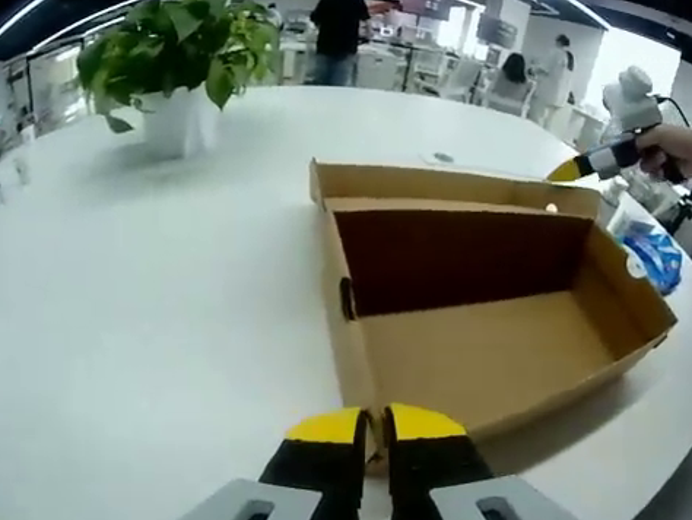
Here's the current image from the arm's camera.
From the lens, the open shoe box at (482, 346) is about 23 centimeters away.
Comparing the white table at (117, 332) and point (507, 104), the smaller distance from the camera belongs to the white table at (117, 332).
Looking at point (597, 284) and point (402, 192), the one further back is point (402, 192).
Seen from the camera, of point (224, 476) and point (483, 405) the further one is point (483, 405).
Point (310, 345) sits 23 centimeters from the camera.
